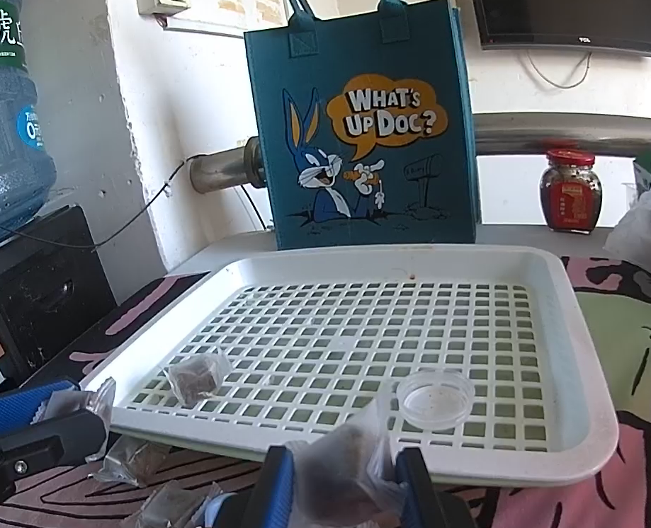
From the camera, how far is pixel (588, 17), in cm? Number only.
112.8
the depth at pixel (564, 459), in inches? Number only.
5.3
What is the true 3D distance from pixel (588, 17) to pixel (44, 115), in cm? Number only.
157.0
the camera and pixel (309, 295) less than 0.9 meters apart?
yes
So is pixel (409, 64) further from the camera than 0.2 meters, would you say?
yes
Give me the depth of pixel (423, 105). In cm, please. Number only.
46.2
